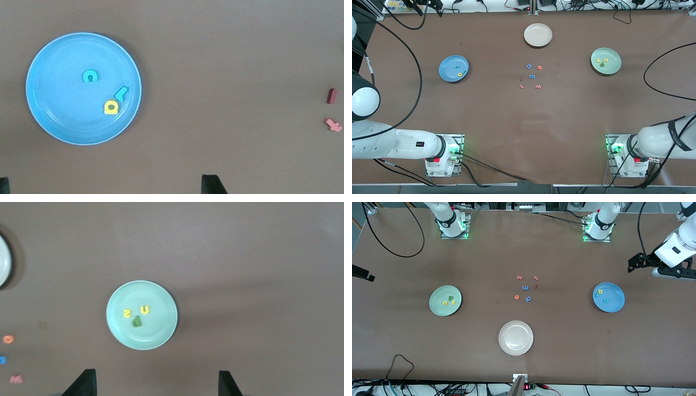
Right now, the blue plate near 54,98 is 0.428 m from the gripper tips.
